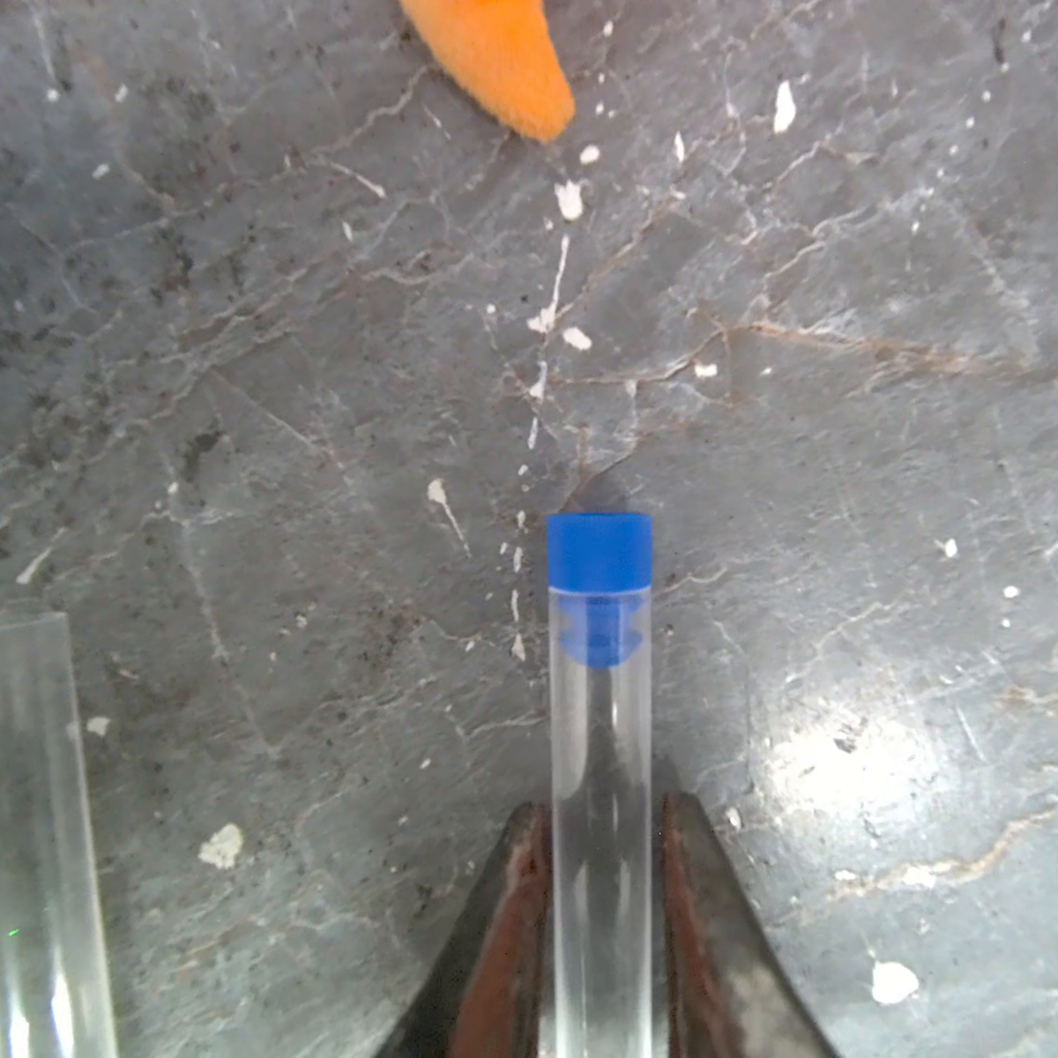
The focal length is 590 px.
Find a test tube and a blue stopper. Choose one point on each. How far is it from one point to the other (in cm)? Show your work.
Test tube: at (607, 743), depth ~ 9.1 cm
Blue stopper: at (619, 570), depth ~ 8.5 cm
Offset in the image plane ~ 2.5 cm
Depth offset = 9.1 - 8.5 = 0.6 cm
Total distance = sqrt(offset in the image plane**2 + depth offset**2) = sqrt(2.5**2 + 0.6**2) = 2.6 cm
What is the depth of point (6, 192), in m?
0.094
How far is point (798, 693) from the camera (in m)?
0.097
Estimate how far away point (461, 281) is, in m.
0.095
